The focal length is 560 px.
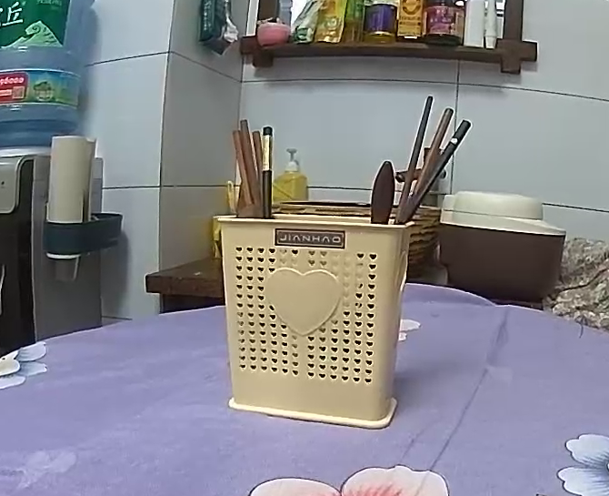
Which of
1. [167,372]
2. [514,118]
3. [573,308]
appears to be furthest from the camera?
[514,118]

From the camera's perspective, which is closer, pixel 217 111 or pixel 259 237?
pixel 259 237

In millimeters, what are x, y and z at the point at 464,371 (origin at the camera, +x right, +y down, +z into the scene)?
(158, 122, 531)

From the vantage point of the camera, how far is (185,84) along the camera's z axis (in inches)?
49.39

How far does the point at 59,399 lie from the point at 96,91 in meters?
0.953

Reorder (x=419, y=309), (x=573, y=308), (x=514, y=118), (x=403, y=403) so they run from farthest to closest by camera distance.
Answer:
(x=514, y=118) → (x=573, y=308) → (x=419, y=309) → (x=403, y=403)

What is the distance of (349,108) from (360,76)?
0.092 m

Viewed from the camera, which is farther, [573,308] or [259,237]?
[573,308]

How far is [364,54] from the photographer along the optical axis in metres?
1.404

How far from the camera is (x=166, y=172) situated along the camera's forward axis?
3.995ft

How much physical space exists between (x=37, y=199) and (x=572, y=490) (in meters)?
1.025

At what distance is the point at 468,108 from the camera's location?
1.377 m

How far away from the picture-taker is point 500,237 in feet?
2.978

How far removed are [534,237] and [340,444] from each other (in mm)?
655

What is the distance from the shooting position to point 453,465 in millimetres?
345

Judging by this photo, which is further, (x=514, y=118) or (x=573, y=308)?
(x=514, y=118)

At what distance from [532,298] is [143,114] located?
892 mm

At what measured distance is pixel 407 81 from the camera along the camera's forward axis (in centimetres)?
141.6

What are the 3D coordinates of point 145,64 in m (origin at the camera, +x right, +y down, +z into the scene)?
(-0.361, -0.416, 1.177)

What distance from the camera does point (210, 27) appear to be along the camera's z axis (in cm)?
124.7

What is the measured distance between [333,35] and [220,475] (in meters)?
1.248

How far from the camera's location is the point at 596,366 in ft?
1.768

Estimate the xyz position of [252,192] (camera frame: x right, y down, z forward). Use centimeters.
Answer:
(-4.5, -4.8, 48.1)
